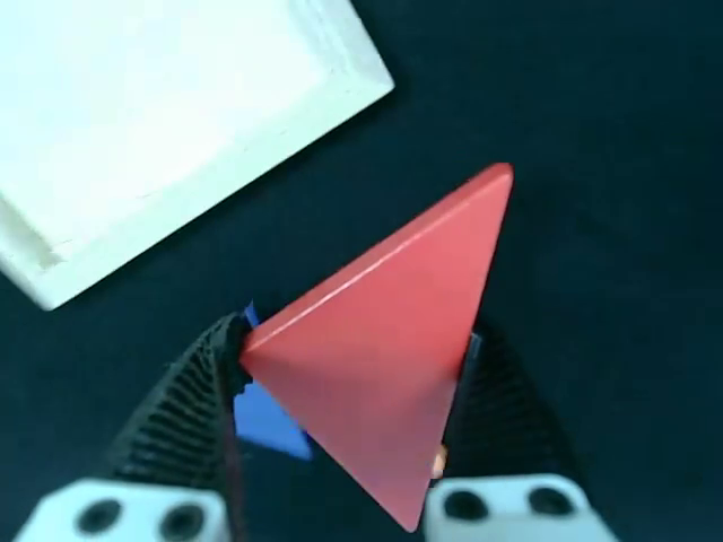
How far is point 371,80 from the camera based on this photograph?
136 millimetres

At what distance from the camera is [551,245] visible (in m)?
0.160

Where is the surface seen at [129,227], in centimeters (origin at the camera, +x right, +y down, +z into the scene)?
(-6.7, -1.1, 15.2)

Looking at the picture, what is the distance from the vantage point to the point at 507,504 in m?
0.073

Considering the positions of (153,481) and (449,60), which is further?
(449,60)

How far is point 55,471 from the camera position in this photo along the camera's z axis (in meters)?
0.194

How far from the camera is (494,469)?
8.1 cm

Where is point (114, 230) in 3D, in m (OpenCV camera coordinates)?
(-0.071, -0.010, 0.153)

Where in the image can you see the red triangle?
(395,288)

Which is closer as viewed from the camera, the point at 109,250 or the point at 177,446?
the point at 177,446

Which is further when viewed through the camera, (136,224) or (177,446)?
(136,224)

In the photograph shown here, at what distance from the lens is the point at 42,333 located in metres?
0.169

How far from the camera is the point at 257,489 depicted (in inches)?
7.92

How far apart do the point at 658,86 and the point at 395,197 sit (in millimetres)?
77

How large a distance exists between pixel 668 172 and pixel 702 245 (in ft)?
0.096

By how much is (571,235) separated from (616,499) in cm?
12.3

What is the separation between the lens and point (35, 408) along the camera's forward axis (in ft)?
0.596

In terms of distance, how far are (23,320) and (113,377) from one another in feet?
0.111
